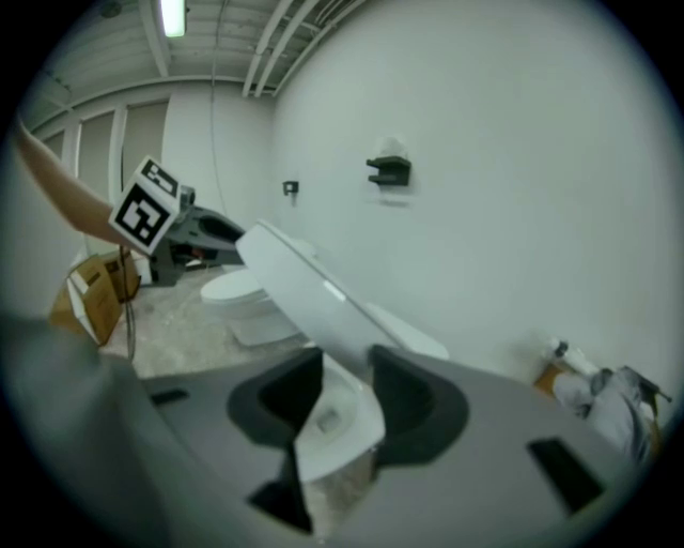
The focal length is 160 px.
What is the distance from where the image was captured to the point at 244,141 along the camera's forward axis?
1.732 m

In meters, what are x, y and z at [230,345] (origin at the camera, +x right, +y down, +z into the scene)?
(-0.864, 0.565, 0.974)

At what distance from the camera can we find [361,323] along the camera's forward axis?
0.102 m

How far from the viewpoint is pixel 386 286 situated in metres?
0.793

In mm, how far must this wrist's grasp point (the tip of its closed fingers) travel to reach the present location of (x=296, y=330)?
1175

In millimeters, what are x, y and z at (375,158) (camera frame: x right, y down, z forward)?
(117, -449, 577)

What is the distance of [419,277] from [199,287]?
7.748ft

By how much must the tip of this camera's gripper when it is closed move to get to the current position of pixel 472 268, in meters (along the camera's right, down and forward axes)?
(0.432, -0.056, 0.355)

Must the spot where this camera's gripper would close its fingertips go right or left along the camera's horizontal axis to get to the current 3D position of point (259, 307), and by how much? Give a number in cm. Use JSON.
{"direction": "left", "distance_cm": 50.6}

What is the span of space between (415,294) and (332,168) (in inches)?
35.59

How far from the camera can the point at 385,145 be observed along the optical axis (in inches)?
21.22

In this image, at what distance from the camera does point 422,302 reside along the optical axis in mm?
643

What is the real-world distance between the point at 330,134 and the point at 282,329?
1.397 meters

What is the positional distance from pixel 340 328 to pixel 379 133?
2.857ft

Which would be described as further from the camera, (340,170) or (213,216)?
(340,170)

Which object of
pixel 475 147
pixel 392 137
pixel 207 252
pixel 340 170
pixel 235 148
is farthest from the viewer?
pixel 235 148

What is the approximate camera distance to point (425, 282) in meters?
0.618

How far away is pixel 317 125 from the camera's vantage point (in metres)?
0.984

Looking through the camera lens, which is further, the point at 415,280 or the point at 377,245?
the point at 377,245

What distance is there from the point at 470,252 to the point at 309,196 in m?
1.209

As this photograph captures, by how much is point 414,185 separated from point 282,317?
1.083 metres

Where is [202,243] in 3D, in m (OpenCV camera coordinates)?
(-0.172, -0.030, 0.152)

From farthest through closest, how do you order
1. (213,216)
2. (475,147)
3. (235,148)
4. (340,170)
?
1. (235,148)
2. (340,170)
3. (475,147)
4. (213,216)

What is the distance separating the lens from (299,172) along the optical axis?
133.3 centimetres

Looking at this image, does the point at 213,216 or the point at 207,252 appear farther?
the point at 213,216

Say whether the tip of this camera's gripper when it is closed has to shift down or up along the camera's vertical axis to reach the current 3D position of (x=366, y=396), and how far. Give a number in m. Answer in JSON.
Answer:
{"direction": "down", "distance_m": 0.280}

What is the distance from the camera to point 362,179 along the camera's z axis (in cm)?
77.3
